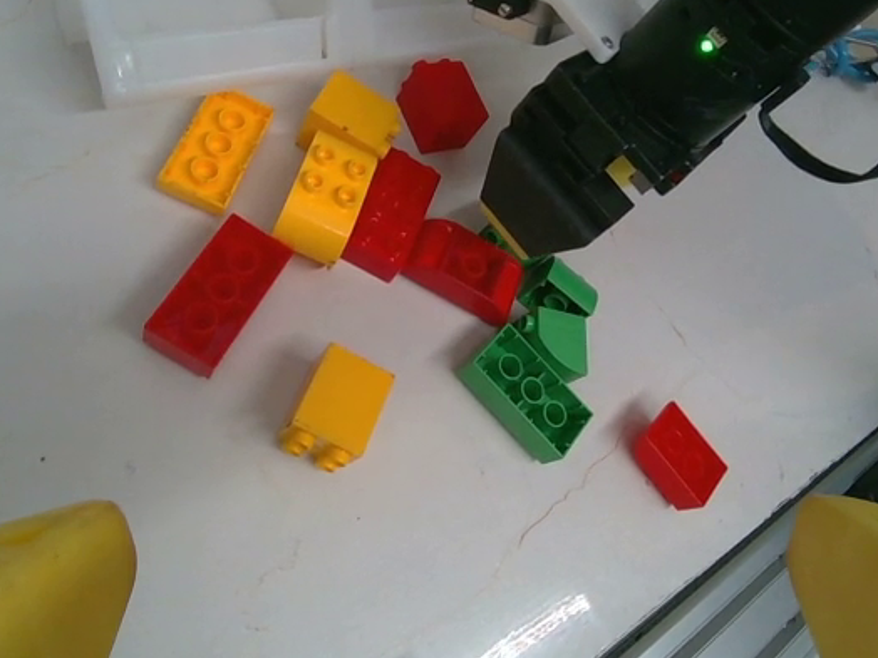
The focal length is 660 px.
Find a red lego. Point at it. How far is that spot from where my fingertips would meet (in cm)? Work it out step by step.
Where the fingertips would meet: pixel (459, 533), depth ≈ 9.4 cm
Red lego: pixel (196, 323), depth ≈ 26.2 cm
Forward = object depth - fingertip depth = 26.2 - 9.4 = 16.8 cm
Right of the fingertips ≈ -10.2 cm
Down from the fingertips ≈ -2.1 cm
Distance = sqrt(forward^2 + right^2 + down^2) = sqrt(16.8^2 + (-10.2)^2 + (-2.1)^2) = 19.8 cm
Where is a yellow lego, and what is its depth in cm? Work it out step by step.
Position in the image: (337, 414)
Edges: (314, 458), (366, 360)
Size in pixels = sqrt((366 - 314)^2 + (458 - 360)^2) = 111 px
True size ≈ 4.6 cm
Distance from the camera = focal length * true size / size in pixels = 660 * 4.6 / 111 = 27.4 cm
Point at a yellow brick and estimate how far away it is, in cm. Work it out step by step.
Position in the image: (349, 109)
Edges: (313, 103), (390, 148)
Size in pixels = sqrt((390 - 313)^2 + (148 - 103)^2) = 89 px
True size ≈ 4.3 cm
Distance from the camera = focal length * true size / size in pixels = 660 * 4.3 / 89 = 31.9 cm
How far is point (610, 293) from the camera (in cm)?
39.5
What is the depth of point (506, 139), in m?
0.27
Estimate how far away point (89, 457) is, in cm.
24.9
